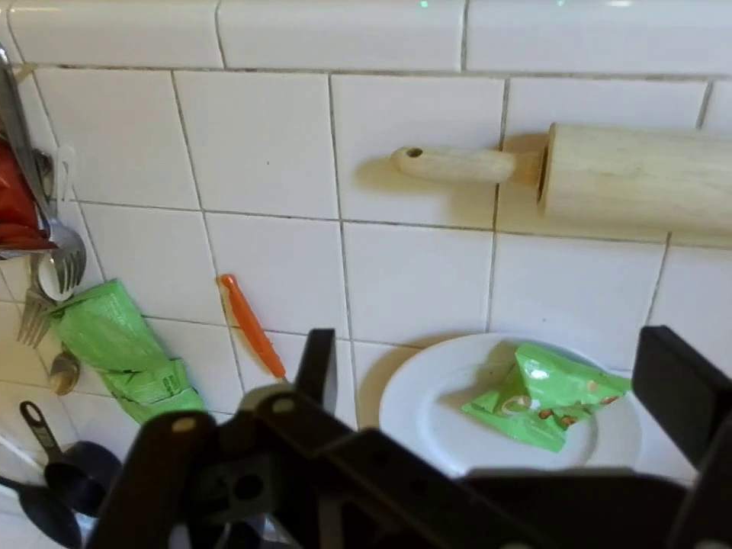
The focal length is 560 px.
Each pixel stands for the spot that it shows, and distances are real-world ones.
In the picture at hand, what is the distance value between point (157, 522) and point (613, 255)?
353 millimetres

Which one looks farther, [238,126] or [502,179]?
[238,126]

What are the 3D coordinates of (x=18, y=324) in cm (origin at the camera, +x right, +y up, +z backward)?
(-34.6, -5.0, -57.0)

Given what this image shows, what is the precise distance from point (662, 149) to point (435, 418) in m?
0.28

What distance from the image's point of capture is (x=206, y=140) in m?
0.41

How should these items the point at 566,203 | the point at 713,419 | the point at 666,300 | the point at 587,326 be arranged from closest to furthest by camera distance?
the point at 713,419
the point at 566,203
the point at 666,300
the point at 587,326

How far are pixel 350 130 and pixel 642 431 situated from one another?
309 millimetres

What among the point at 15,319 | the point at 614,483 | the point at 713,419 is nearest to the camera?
the point at 614,483

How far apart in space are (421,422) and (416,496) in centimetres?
41.1

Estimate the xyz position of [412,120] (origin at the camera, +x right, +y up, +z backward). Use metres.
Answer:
(0.030, 0.099, -0.360)

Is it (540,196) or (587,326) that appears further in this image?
(587,326)

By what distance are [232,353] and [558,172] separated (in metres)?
0.33

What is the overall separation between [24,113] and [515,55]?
363 millimetres

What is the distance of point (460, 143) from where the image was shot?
36.0cm

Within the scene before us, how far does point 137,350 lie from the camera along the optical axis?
51.9cm

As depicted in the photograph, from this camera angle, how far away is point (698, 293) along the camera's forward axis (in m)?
0.37

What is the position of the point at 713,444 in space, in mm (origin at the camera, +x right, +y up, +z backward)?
(59, -29, -93)

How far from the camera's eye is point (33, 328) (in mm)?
556

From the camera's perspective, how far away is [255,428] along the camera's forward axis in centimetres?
11.3

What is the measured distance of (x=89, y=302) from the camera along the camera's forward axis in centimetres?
49.9

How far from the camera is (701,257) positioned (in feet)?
1.18

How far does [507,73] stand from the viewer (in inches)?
13.02
